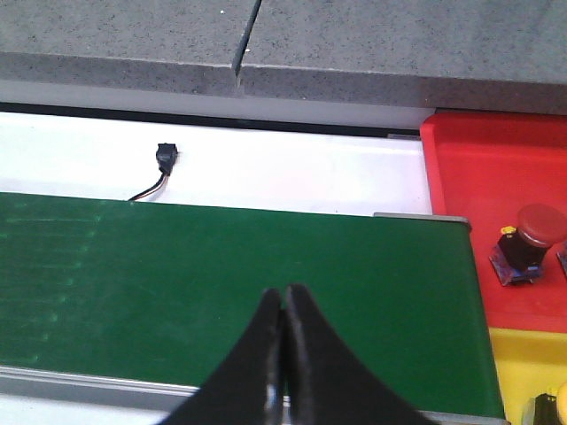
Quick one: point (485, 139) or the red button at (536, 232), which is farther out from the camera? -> point (485, 139)
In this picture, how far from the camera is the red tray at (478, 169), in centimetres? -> about 48.7cm
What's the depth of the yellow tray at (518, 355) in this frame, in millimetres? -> about 348mm
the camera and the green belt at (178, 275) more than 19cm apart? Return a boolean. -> true
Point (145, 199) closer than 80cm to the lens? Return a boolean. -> true
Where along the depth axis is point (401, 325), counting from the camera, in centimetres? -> about 30.6cm
